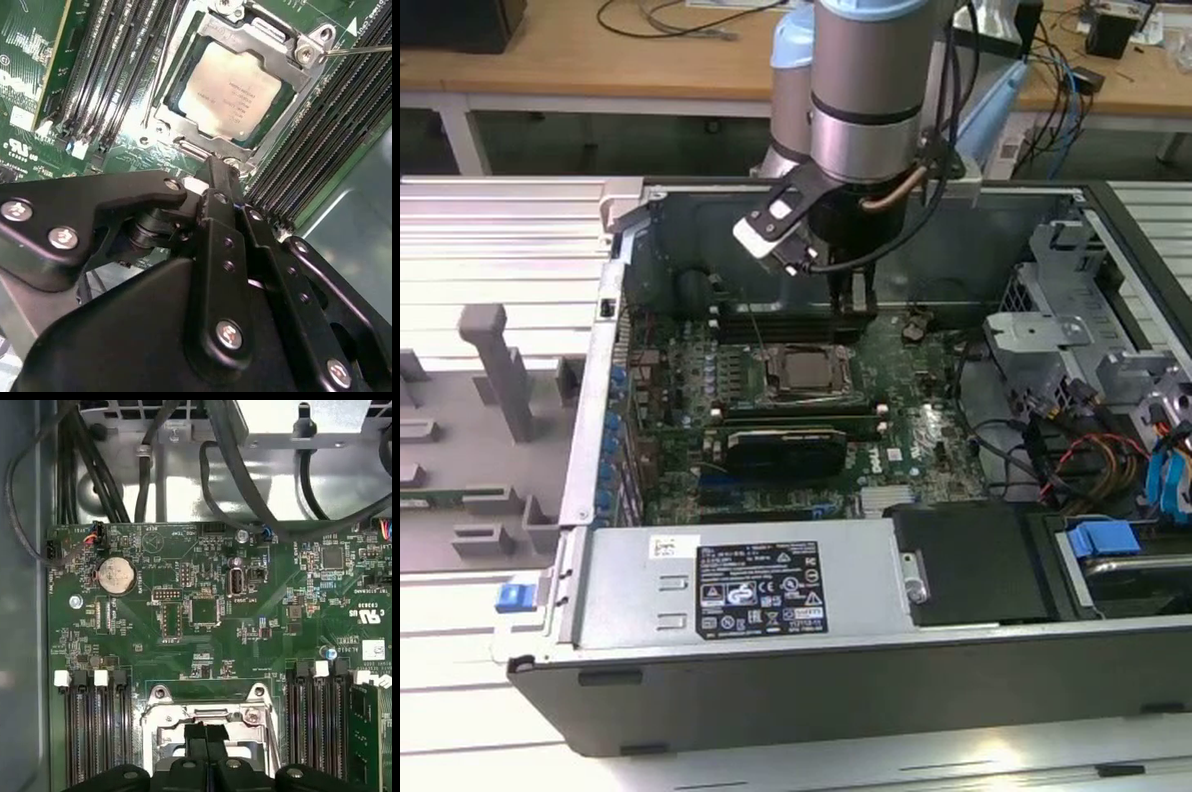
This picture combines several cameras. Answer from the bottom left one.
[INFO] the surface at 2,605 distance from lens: 15.5 cm
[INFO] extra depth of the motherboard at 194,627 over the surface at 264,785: 10.2 cm
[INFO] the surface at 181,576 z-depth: 20.3 cm
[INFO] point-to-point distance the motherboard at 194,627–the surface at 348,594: 9.2 cm
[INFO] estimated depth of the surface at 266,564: 20.5 cm
